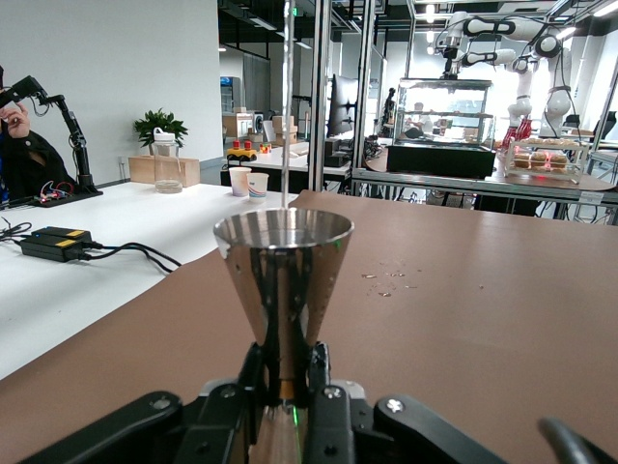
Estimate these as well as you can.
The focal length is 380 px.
Input: the depth at the silver cup near 284,280 in centimeters? Answer in JSON.
Output: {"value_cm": 12.4}
Input: From this vantage point, how far off is the spot at 539,43 in centimeters? Answer in JSON.
Output: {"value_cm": 199.5}
Input: Need depth of the spot at 562,69 from the camera. I need it in centimeters. Answer in JSON.
Output: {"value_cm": 194.6}
